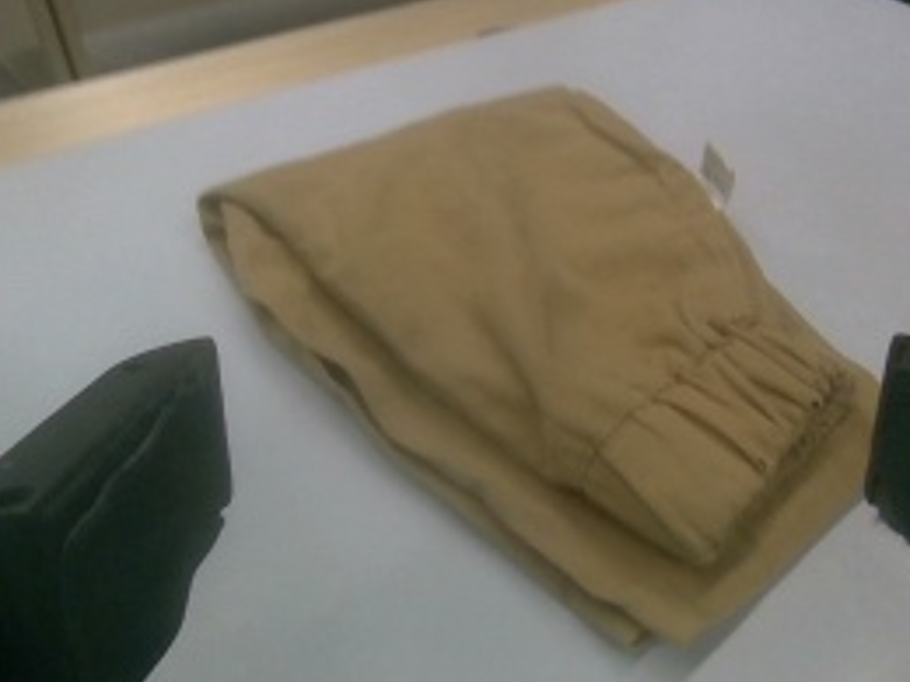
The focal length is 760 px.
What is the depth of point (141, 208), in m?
0.310
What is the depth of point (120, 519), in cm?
7.0
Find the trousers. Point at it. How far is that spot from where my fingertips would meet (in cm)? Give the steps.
Where the fingertips would meet: pixel (534, 376), depth ≈ 11.4 cm
Trousers: pixel (533, 327), depth ≈ 23.2 cm
Ahead = object depth − fingertip depth = 23.2 − 11.4 = 11.8 cm
Right of the fingertips ≈ 1.0 cm
Down from the fingertips ≈ -0.7 cm
Straight-line distance = √(ahead² + right² + down²) = √(11.8² + 1.0² + (-0.7)²) = 11.9 cm
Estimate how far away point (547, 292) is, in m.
0.249
